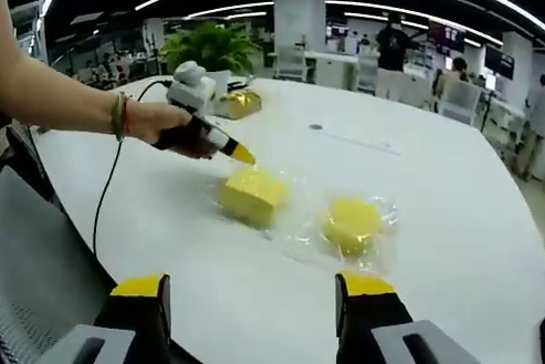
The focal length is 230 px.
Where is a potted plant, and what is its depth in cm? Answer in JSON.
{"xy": [220, 50], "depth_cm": 75.8}
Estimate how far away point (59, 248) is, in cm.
26.7
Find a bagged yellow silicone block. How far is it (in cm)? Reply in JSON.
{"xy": [252, 197], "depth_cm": 32.9}
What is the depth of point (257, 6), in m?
4.483
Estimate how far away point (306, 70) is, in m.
3.114
